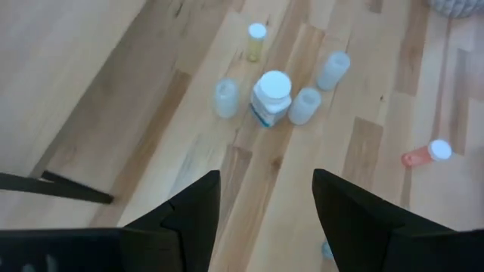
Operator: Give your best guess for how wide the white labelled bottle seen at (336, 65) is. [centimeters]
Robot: 3.1 cm.
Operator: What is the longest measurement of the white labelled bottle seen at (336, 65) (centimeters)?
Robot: 6.3 cm.
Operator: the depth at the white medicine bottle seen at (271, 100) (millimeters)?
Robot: 304 mm.
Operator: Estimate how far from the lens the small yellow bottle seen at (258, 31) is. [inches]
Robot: 13.8 in.
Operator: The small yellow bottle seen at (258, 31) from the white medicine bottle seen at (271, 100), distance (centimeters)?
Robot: 11.7 cm.
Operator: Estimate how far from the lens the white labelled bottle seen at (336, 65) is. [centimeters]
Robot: 34.5 cm.
